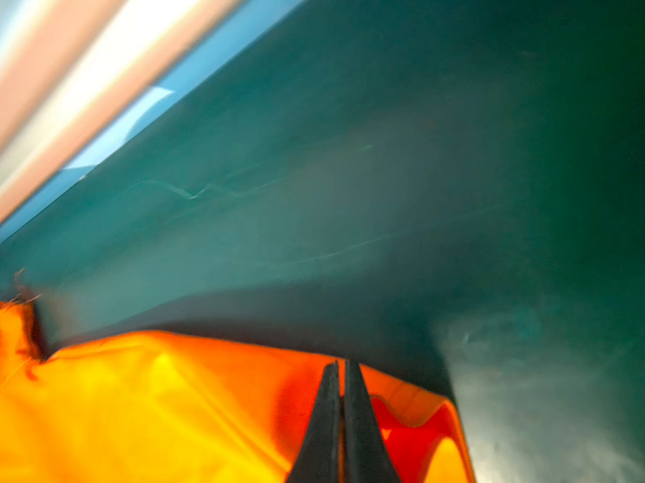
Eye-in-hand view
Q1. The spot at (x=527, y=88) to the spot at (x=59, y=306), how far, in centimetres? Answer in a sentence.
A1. From the spot at (x=527, y=88) to the spot at (x=59, y=306) it is 36.9 cm.

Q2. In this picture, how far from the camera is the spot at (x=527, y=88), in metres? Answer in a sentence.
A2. The range from the camera to the spot at (x=527, y=88) is 0.088 m.

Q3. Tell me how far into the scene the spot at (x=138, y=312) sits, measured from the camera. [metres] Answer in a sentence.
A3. From the lens, the spot at (x=138, y=312) is about 0.204 m away.

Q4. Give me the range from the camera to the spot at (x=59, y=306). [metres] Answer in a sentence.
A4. In camera coordinates, the spot at (x=59, y=306) has a depth of 0.262 m.

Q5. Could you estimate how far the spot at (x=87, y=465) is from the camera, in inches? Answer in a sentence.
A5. The spot at (x=87, y=465) appears at a camera distance of 8.7 in.

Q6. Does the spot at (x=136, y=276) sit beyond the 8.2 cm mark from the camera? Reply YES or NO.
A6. YES.

